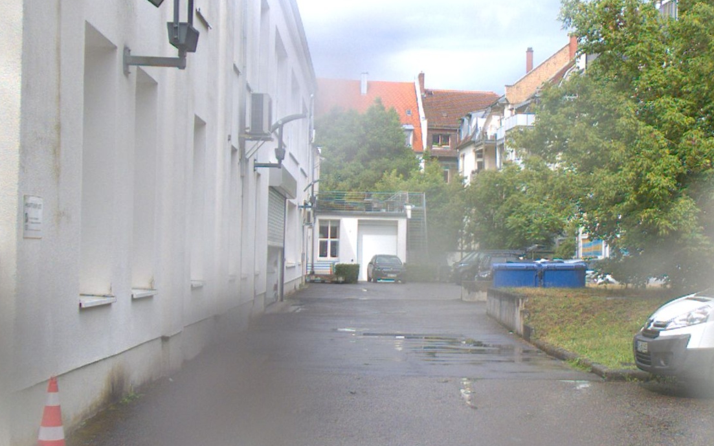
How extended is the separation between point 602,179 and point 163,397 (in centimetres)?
1477

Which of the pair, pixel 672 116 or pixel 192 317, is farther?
pixel 672 116

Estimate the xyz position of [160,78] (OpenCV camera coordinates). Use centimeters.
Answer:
(-222, -156, 1201)

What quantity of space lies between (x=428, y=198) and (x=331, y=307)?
45.5 metres

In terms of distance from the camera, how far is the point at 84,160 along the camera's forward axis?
981 centimetres

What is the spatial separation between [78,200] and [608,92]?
19.0 m

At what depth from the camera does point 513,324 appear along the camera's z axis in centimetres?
2279

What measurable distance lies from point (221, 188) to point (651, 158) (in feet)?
26.1

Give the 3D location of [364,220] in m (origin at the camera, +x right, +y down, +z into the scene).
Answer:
(0.45, -0.14, 64.19)

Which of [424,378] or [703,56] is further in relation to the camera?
[703,56]

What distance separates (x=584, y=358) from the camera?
15.3 m

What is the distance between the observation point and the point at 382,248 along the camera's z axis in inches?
2530

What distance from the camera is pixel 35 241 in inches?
297

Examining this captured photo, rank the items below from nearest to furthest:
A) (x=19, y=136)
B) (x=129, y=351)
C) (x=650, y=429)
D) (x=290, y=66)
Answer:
(x=19, y=136) < (x=650, y=429) < (x=129, y=351) < (x=290, y=66)

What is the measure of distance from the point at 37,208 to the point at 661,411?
6149mm

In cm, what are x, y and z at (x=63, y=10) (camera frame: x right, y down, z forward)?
(-222, -154, 809)

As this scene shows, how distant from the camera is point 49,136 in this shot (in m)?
7.78

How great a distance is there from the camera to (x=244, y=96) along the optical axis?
66.2 feet

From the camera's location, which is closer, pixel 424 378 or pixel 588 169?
pixel 424 378

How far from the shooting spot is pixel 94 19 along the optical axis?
909 cm

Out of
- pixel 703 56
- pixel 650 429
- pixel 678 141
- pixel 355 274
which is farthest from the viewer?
pixel 355 274

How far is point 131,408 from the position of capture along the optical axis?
947 centimetres

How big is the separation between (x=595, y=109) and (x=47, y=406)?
19.0m
